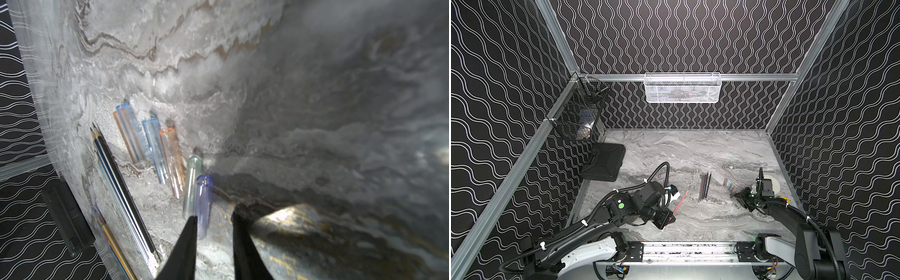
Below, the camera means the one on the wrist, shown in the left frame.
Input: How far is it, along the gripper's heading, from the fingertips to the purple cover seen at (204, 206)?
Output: 1.4 centimeters
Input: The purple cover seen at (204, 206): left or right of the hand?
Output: left
